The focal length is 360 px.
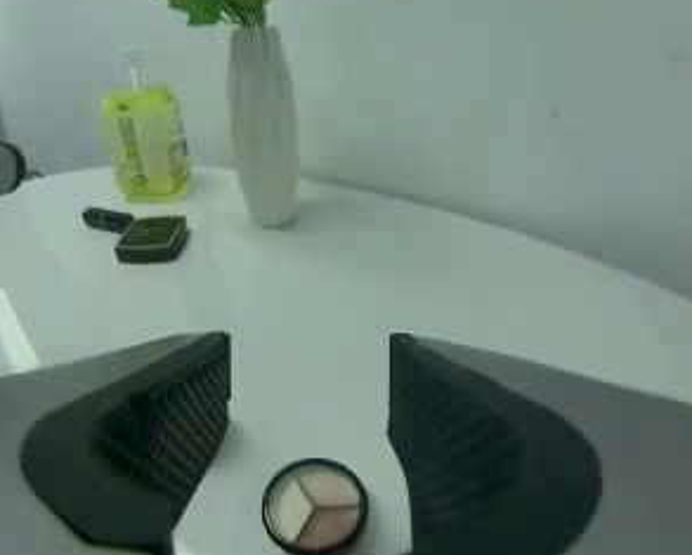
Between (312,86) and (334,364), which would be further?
(312,86)

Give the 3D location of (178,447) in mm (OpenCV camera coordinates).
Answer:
(-38, 42, 81)

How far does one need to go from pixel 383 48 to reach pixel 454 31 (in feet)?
0.279

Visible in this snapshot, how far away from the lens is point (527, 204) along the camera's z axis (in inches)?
14.68

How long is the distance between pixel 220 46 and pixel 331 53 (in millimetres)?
217

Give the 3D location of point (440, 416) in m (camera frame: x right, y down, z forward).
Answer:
(0.023, 0.034, 0.089)

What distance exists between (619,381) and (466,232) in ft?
0.688

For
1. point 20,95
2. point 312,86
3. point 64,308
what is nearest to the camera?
point 64,308

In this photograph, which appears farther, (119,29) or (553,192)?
(119,29)

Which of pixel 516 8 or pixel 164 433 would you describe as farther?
pixel 516 8

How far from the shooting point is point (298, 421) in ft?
0.731

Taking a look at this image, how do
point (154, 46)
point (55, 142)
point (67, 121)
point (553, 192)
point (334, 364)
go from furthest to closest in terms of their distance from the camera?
point (55, 142), point (67, 121), point (154, 46), point (553, 192), point (334, 364)

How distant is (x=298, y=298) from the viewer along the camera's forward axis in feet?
1.012

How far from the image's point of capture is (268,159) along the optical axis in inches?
13.21

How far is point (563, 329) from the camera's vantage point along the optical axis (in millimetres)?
272

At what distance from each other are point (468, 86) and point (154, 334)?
379mm

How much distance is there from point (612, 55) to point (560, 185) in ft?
0.458

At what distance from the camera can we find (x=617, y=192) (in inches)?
12.46

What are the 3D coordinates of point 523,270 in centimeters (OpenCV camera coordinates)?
(16.7, -0.1, 33.1)

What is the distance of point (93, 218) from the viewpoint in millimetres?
378

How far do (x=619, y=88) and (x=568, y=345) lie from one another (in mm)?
236

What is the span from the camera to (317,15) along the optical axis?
36.0 cm

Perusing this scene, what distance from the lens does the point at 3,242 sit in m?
0.353
